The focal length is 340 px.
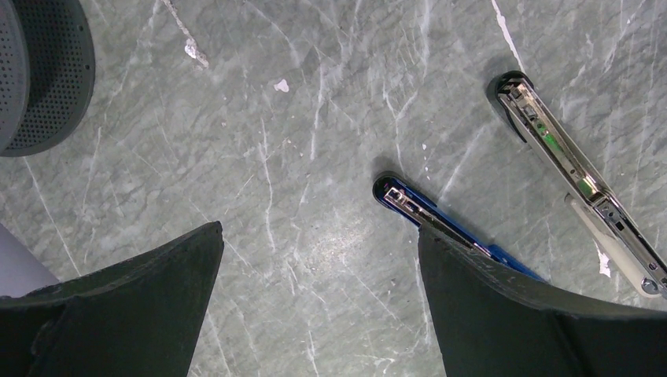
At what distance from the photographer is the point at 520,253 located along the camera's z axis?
1.112 feet

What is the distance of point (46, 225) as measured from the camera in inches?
13.60

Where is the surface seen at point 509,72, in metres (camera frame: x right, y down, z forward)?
(0.138, -0.092, 0.263)

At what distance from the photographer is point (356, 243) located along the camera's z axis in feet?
1.117

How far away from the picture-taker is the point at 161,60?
0.289 metres

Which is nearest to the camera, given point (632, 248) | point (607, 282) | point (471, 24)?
point (471, 24)

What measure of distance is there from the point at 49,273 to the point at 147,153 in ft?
0.624

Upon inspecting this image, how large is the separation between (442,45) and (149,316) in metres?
0.280

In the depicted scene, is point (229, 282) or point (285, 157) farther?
point (229, 282)

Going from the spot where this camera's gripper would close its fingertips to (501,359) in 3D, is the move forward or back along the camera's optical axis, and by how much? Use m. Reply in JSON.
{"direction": "back", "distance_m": 0.073}

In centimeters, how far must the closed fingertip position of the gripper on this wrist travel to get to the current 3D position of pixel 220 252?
4.5

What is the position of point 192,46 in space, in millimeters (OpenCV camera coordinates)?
(-119, -122, 285)

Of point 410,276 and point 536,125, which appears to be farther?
point 410,276

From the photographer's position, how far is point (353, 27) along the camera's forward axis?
0.907 ft

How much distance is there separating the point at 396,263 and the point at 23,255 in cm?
39.6

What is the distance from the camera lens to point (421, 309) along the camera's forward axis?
365 mm

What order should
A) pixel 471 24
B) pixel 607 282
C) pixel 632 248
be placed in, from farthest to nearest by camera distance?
pixel 607 282
pixel 632 248
pixel 471 24

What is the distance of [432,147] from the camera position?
30.7 centimetres

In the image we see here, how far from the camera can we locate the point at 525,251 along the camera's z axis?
338mm

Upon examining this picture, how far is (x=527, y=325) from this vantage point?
0.066 metres

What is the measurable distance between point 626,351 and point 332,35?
279 millimetres

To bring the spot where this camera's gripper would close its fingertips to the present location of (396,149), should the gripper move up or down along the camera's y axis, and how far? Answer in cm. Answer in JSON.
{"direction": "up", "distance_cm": 5.5}

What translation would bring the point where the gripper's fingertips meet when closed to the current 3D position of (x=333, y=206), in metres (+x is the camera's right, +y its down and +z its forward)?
(0.007, -0.002, 0.179)

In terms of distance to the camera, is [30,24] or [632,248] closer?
[30,24]

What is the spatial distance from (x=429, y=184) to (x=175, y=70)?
0.249 m

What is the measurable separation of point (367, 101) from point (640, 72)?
0.749 feet

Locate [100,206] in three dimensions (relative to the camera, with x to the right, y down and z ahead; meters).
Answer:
(-0.232, 0.016, 0.336)
